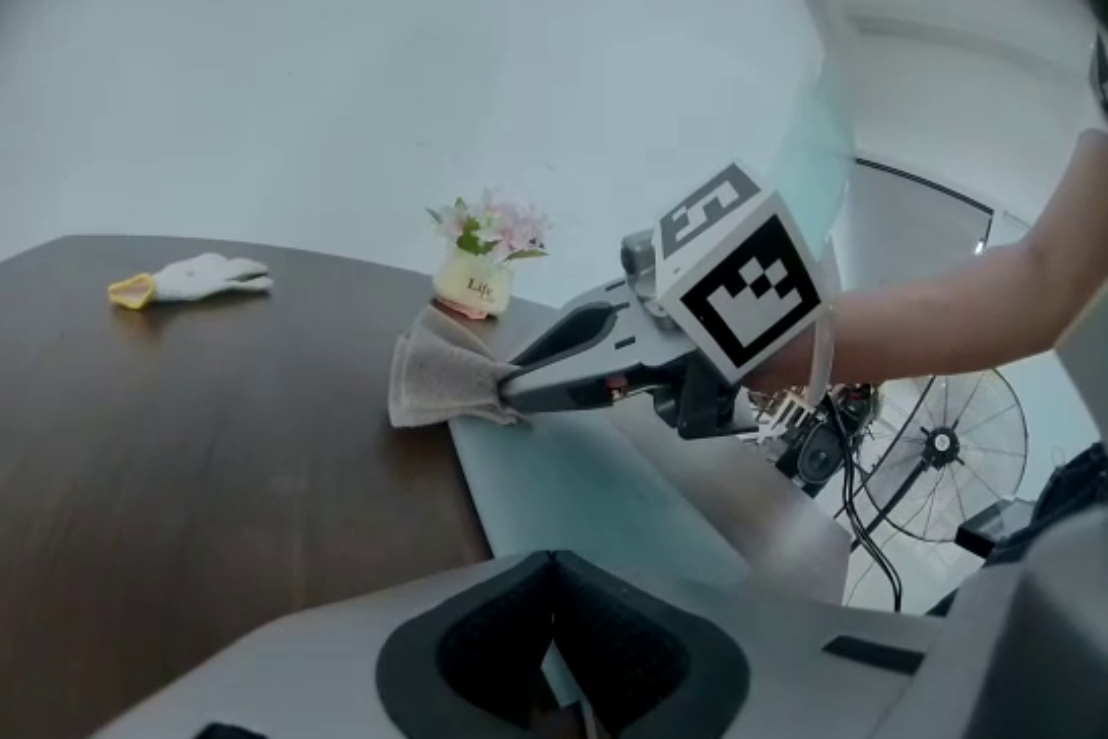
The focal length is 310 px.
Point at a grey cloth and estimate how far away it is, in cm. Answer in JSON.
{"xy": [447, 374], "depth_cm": 19.0}
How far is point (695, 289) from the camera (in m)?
0.115
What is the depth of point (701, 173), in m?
0.812
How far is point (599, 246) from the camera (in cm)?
79.2
